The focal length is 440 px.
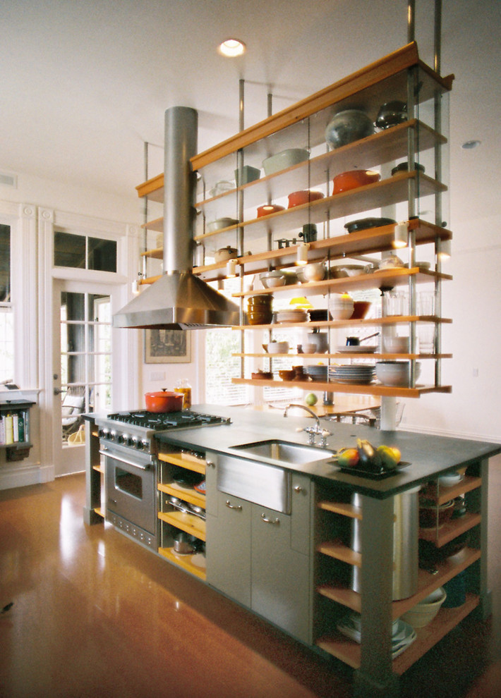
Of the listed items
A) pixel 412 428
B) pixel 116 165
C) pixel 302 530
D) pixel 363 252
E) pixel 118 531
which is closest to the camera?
pixel 302 530

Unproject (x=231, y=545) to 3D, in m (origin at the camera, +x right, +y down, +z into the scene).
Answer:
(-0.10, 1.02, 2.26)

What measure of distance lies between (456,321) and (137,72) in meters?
5.61

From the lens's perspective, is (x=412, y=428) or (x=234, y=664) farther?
(x=412, y=428)

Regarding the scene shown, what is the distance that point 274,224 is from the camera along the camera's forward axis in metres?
3.07

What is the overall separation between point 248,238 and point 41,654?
9.43ft

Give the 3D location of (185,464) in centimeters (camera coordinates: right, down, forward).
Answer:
(-39, 69, 261)

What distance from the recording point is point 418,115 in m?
2.19

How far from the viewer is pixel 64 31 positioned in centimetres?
251

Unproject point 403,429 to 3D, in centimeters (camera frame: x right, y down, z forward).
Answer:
(258, 135, 736)

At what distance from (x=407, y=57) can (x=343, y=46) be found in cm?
83

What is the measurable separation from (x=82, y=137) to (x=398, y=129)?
113 inches

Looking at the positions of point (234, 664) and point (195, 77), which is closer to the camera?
point (234, 664)

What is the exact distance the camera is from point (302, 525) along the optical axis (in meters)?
1.91

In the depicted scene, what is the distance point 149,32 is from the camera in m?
2.51

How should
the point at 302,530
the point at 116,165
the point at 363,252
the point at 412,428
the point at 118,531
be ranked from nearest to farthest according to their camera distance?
the point at 302,530 < the point at 363,252 < the point at 118,531 < the point at 116,165 < the point at 412,428

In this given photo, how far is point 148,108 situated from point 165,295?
151cm

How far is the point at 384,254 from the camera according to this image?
2.49 meters

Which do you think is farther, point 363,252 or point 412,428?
point 412,428

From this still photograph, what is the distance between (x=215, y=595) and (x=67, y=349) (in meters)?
3.42

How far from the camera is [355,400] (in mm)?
5895

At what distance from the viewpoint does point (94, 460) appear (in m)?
3.59

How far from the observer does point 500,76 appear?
3018mm
